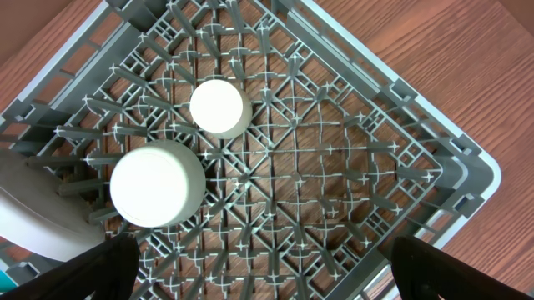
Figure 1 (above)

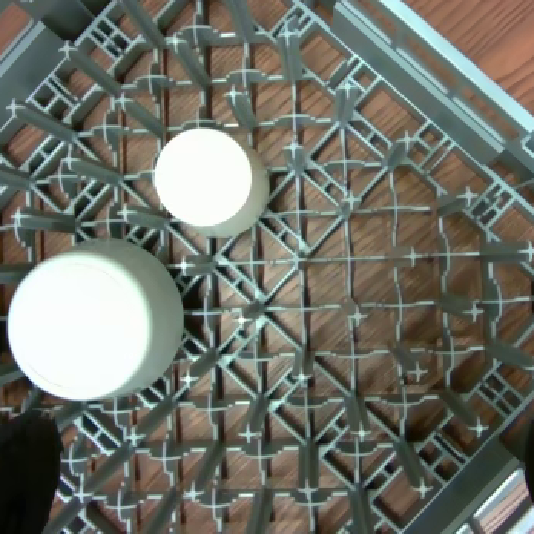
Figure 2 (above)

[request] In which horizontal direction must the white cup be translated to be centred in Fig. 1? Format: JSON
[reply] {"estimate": "right"}
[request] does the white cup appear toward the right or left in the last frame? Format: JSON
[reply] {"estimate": "left"}
